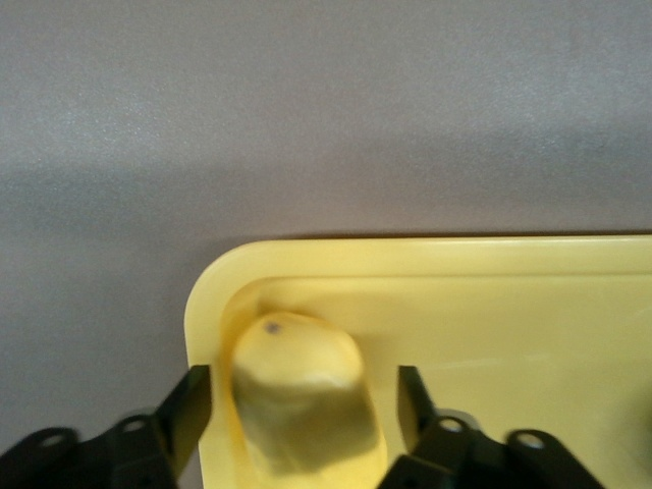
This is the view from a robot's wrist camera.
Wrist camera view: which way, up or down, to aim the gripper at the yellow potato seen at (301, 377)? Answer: up
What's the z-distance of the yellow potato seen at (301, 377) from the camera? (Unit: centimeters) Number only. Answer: 14.5
